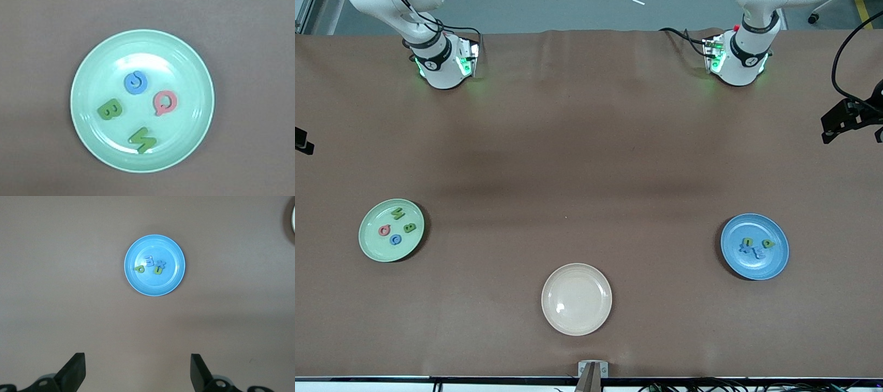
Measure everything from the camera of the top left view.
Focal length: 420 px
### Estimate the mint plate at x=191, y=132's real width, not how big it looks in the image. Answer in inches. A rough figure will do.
8

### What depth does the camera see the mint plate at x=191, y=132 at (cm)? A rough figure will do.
59

